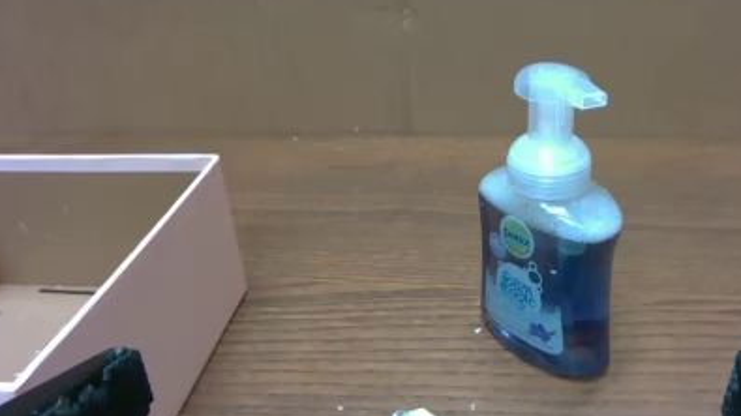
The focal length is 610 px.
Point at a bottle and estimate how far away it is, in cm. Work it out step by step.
Pixel: (548, 210)
Endpoints: (551, 64), (551, 371)
Size in pixels = 371 − 64 = 307 px
Actual size ≈ 16.8 cm
Distance = focal length × actual size / size in pixels = 610 × 16.8 / 307 = 33.4 cm
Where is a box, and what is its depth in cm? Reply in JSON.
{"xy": [23, 263], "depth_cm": 42.7}
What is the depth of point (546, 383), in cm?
33.2
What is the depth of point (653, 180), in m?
0.532
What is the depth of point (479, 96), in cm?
60.8
